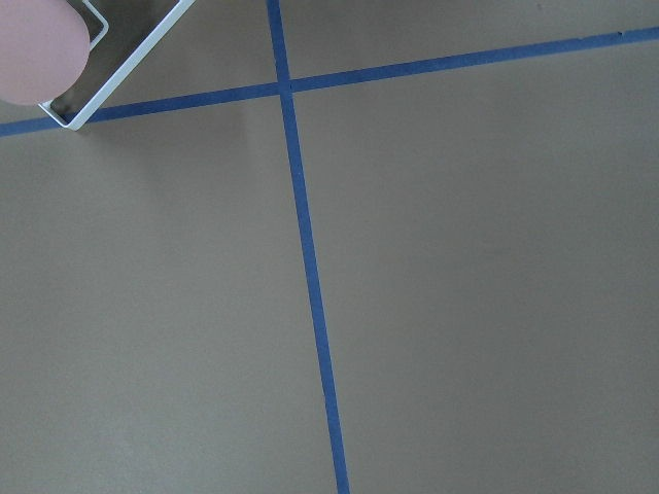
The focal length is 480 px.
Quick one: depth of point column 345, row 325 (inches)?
Depth: 15.4 in.
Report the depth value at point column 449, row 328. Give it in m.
About 0.391 m.
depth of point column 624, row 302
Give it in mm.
About 388 mm.
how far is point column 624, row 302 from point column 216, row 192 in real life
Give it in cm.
Best guess: 34.2 cm.
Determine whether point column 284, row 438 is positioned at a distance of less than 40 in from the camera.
Yes
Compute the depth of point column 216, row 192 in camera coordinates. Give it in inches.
Maybe 15.1 in.
